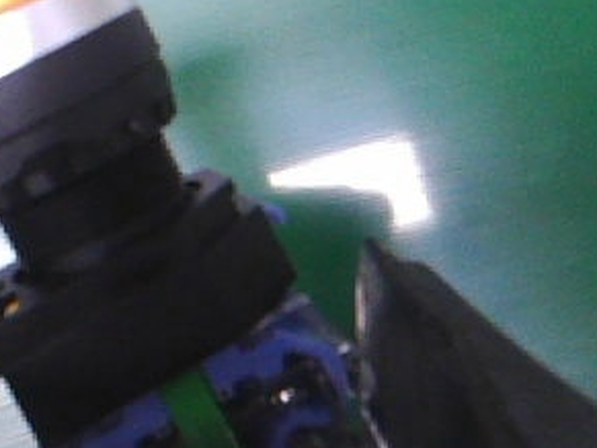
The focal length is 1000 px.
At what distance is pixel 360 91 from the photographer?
0.240m

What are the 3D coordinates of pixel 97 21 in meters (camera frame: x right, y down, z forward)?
(-0.022, -0.022, 0.106)

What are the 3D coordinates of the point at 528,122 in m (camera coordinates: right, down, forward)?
(0.052, -0.024, 0.238)

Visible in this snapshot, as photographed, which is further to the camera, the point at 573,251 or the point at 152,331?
the point at 573,251

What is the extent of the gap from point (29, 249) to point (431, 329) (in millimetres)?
45

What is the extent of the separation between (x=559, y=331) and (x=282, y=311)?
13.6 cm

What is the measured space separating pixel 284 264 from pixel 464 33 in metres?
0.134

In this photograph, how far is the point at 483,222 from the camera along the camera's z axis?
0.786ft

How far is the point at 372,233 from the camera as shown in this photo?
240mm

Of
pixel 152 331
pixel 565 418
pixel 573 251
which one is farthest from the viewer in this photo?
pixel 573 251

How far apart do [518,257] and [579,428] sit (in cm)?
15.5

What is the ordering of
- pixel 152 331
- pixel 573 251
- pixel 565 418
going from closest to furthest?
pixel 565 418
pixel 152 331
pixel 573 251

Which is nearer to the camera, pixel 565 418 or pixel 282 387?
pixel 565 418

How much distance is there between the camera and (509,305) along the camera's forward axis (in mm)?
240

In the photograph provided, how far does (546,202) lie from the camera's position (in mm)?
239

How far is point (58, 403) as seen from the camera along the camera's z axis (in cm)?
11.1

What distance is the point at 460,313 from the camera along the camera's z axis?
10.8 cm

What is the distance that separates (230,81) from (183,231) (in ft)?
0.433

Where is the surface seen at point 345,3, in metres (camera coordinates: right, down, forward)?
(0.012, -0.052, 0.239)

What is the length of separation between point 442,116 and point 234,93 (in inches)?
1.91

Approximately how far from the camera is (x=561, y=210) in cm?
23.9

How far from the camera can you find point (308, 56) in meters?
0.240
